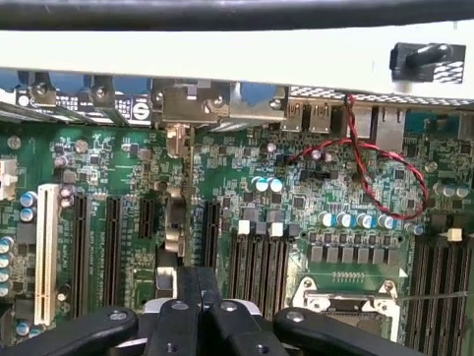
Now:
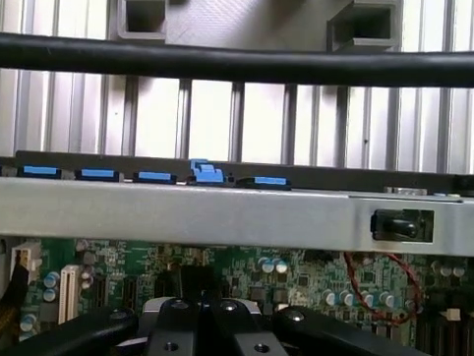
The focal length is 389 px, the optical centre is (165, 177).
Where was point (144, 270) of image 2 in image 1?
[128, 190]
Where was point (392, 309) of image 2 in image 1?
[391, 232]
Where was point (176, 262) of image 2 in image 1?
[163, 181]
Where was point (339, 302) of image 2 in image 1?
[336, 224]
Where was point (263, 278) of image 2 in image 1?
[256, 199]
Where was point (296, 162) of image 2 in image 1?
hidden
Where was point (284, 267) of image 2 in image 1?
[279, 186]
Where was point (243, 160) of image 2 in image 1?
hidden
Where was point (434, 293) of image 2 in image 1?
[435, 215]
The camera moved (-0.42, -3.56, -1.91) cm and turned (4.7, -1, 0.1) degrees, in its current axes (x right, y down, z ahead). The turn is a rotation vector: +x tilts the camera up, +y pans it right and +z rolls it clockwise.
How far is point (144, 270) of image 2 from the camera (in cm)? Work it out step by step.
Match in image 1: (128, 190)
Lens distortion: small
Without the rotation = (128, 190) rotated by (-4.7, 1, -0.1) degrees = (135, 222)
Disparity in y = 222 - 270 = -48 px
Pixels from centre = 222 - 177 = 45 px
Depth = (focal length * move down - pixels from centre * move ahead) / disparity = (389 * (-3.56) - 45 * (-1.91)) / (-48) = (-1384.84 - (-85.95)) / (-48) = -1298.89 / (-48) = 27.1 cm
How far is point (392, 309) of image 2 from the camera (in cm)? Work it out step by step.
Match in image 1: (391, 232)
Lens distortion: small
Without the rotation = (391, 232) rotated by (-4.7, 1, -0.1) degrees = (404, 265)
Disparity in y = 265 - 309 = -44 px
Pixels from centre = 265 - 177 = 88 px
Depth = (focal length * move down - pixels from centre * move ahead) / disparity = (389 * (-3.56) - 88 * (-1.91)) / (-44) = (-1384.84 - (-168.08)) / (-44) = -1216.76 / (-44) = 27.7 cm
